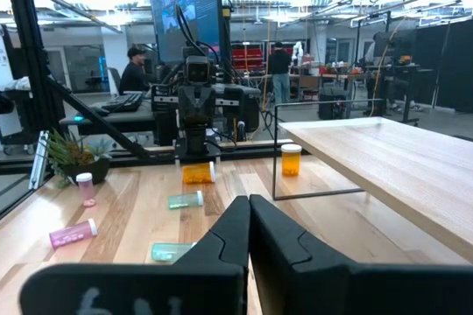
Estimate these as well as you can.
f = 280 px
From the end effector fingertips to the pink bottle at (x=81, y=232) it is 15.9 inches.
